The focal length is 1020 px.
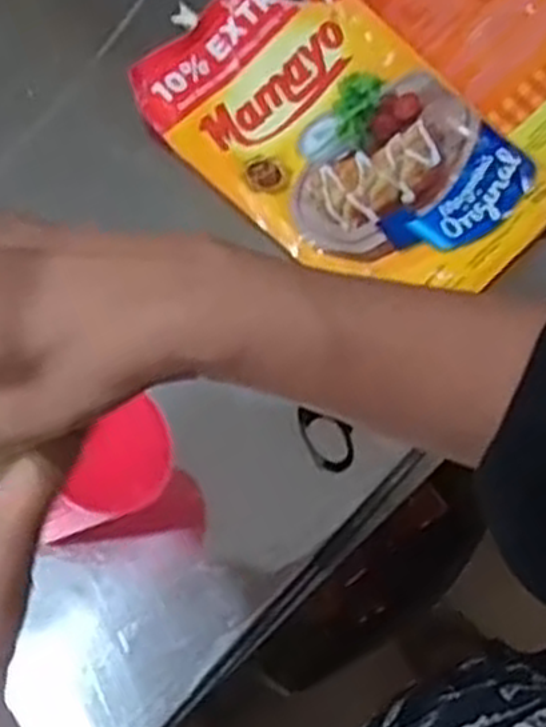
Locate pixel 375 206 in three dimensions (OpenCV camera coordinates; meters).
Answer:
(0.065, -0.098, 0.644)

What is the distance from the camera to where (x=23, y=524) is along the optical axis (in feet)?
1.08

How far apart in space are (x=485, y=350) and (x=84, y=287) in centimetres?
11.8

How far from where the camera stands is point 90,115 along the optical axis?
0.68 metres

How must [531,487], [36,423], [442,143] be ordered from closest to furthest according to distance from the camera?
[36,423] → [531,487] → [442,143]

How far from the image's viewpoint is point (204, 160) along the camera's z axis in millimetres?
659

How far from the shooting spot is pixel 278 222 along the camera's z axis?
2.113 ft

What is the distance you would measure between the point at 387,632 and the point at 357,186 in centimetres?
74.9

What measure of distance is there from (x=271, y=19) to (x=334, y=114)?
7.7 centimetres

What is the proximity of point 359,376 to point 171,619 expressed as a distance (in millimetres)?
325

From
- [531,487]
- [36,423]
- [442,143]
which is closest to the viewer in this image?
[36,423]

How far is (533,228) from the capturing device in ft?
2.06

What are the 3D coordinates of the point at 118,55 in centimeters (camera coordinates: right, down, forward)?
(-10.2, -20.2, 69.3)

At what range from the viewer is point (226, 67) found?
0.69m

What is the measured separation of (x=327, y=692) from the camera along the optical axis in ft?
4.09

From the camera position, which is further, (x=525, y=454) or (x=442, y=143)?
(x=442, y=143)

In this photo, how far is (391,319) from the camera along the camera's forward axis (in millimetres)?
297

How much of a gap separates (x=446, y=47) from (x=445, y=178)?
0.311 ft

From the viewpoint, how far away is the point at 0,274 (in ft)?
0.92

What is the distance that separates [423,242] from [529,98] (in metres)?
0.13

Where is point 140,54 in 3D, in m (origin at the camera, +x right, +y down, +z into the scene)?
(-0.086, -0.203, 0.691)

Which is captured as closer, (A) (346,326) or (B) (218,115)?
(A) (346,326)

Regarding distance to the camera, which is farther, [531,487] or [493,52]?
[493,52]
